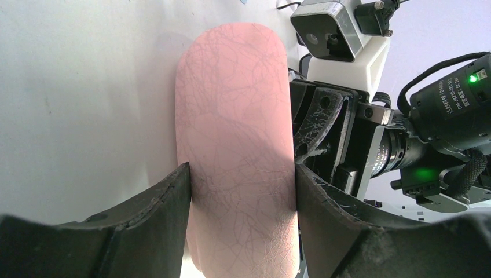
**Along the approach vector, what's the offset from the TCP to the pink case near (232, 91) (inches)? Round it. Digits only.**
1

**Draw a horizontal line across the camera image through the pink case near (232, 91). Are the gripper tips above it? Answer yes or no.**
No

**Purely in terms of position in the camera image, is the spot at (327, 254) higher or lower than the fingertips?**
Lower

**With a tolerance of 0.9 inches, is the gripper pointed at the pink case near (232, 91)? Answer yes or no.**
No

